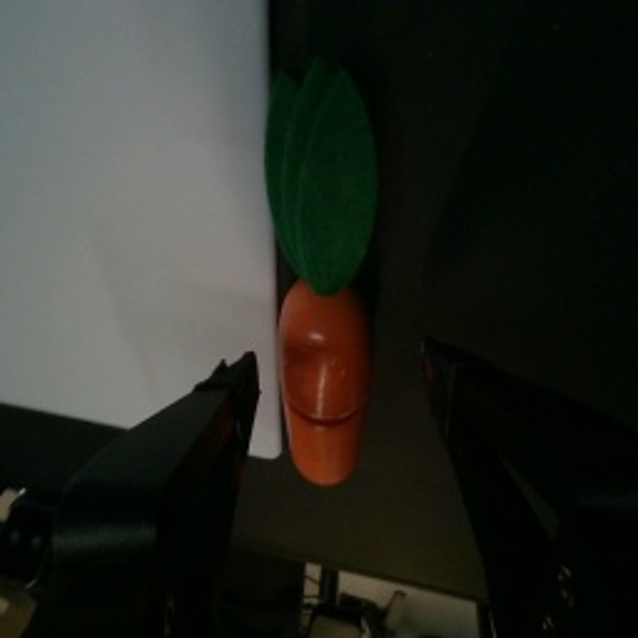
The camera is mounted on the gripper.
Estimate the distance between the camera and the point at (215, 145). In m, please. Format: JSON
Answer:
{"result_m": 0.13}
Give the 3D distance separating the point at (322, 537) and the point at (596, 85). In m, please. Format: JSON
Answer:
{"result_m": 0.22}
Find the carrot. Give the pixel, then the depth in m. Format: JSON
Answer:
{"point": [327, 375], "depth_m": 0.13}
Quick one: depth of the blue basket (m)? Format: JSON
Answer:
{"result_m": null}
